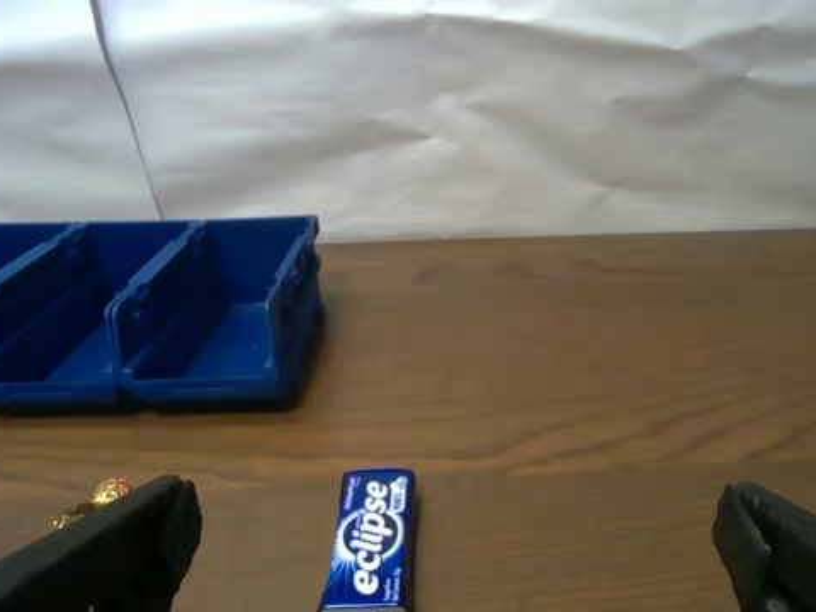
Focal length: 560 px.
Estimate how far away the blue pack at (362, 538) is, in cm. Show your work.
Real size ~ 3.7 cm
Edge pixels: (335, 537), (413, 541)
Apparent size = sqrt((413 - 335)**2 + (541 - 537)**2) = 78 px
Distance from the camera = focal length * real size / apparent size = 560 * 3.7 / 78 = 26.6 cm
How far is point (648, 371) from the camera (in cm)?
41.2
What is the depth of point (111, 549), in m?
0.073
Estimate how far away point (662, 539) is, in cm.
28.7
